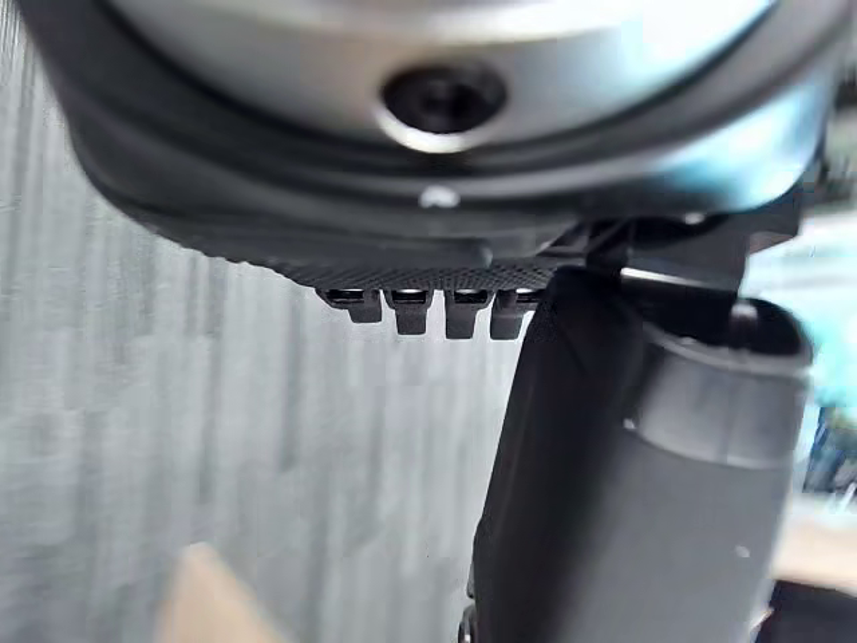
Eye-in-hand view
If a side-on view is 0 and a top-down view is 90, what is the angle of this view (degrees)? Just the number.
44
